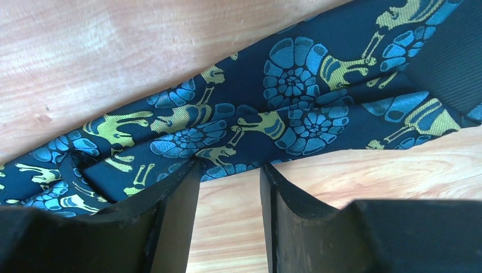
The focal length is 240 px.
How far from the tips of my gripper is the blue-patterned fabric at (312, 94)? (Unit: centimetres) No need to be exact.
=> 6
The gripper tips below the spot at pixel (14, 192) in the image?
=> no
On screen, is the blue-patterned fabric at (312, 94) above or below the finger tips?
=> above
